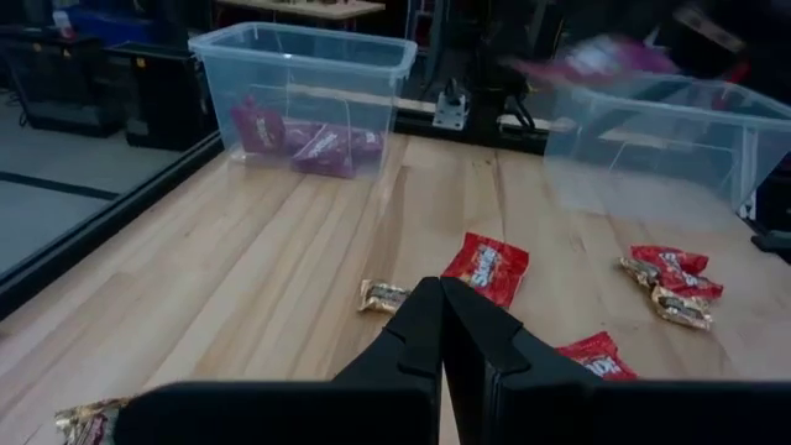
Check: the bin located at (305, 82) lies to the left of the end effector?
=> Yes
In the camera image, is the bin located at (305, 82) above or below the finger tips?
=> Above
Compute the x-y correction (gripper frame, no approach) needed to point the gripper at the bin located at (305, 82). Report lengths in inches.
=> Left: 4.6 in; up: 2.1 in
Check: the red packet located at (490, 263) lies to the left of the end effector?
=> No
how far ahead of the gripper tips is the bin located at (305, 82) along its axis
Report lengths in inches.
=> Around 15.2 in
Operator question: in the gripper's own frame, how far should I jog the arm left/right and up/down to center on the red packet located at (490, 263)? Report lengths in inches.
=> Right: 3.1 in; down: 4.4 in
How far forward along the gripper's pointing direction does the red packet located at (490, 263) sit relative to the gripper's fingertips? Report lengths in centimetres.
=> Around 25.9 cm
